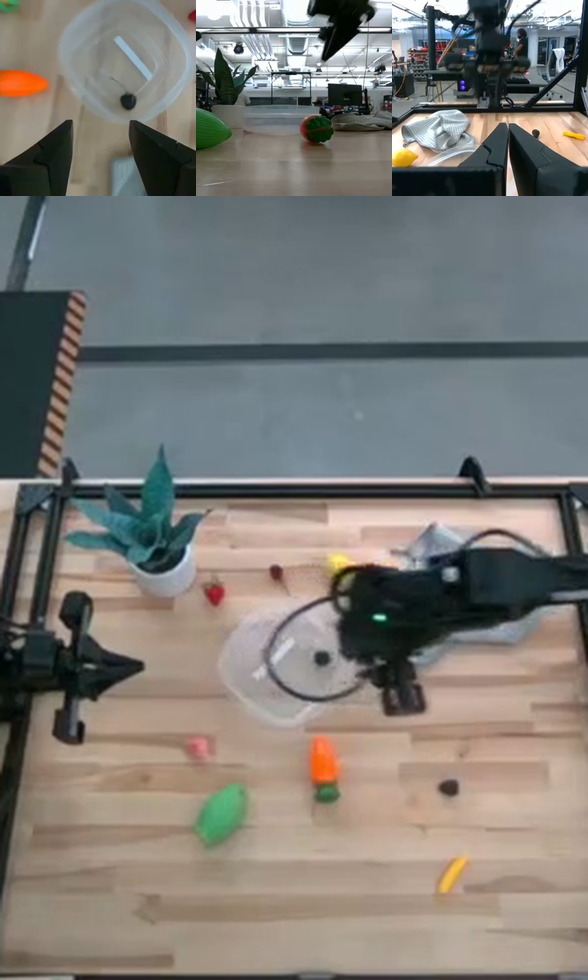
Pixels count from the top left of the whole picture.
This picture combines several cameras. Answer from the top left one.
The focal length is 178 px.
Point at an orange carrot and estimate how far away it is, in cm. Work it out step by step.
Location: (14, 82)
Opposite edges: (13, 69), (13, 96)
Size in pixels = 96 - 69 = 27 px
Physical size: about 3.6 cm
Distance = focal length * physical size / size in pixels = 178 * 3.6 / 27 = 23.7 cm
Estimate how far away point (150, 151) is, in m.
0.083
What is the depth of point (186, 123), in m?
0.283
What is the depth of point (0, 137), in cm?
25.4
